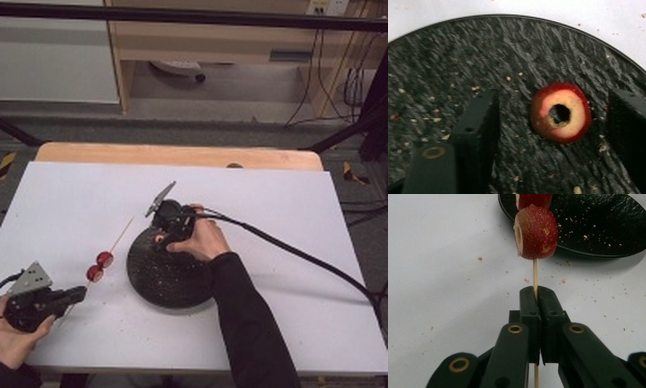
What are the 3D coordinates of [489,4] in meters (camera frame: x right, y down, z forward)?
(-0.017, -0.058, 0.152)

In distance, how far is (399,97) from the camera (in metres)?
0.127

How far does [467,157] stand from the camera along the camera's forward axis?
69 mm

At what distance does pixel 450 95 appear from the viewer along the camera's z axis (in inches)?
5.09

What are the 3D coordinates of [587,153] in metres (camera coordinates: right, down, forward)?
(0.037, 0.029, 0.124)

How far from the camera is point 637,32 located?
0.146m

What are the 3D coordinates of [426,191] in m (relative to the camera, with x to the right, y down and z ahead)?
(-0.019, 0.020, 0.054)

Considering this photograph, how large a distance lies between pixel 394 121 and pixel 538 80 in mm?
77

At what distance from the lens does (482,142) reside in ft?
0.235

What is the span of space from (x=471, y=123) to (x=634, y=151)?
52mm

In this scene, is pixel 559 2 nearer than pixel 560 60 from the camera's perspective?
No

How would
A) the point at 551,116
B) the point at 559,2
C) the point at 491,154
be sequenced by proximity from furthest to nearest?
the point at 559,2 > the point at 551,116 > the point at 491,154

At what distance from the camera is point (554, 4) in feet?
0.495

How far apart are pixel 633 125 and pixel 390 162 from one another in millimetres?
114

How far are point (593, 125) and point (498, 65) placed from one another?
5.9 centimetres

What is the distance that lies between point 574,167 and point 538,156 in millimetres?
19

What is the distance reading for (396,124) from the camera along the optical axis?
0.416 feet

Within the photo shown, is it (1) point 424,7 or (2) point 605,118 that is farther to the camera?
(1) point 424,7

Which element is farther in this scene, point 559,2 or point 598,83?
point 559,2

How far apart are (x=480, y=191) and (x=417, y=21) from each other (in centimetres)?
12.0

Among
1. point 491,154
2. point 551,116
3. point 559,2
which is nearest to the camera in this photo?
point 491,154

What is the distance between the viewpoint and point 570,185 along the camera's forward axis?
0.402 feet

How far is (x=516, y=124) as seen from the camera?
128 millimetres
